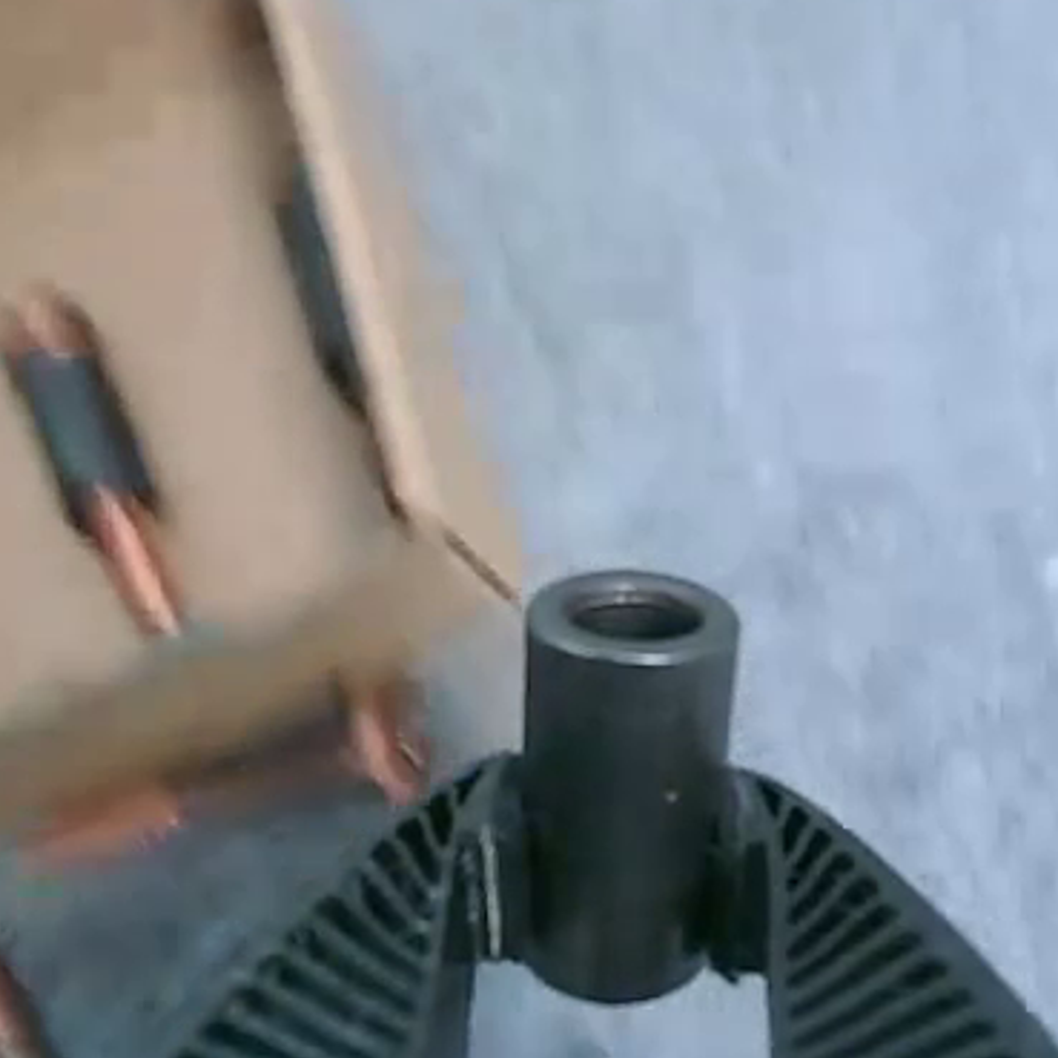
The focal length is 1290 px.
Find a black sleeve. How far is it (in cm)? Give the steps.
Pixel: (632, 726)
Edge pixels: (622, 1002), (633, 572)
Size in pixels = √((633 − 622)² + (1002 − 572)²) = 430 px
Physical size ≈ 4.0 cm
Distance = focal length × physical size ÷ size in pixels = 1290 × 4.0 ÷ 430 = 12.0 cm
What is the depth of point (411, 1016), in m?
0.091
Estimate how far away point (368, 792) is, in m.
0.232
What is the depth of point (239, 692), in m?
0.212
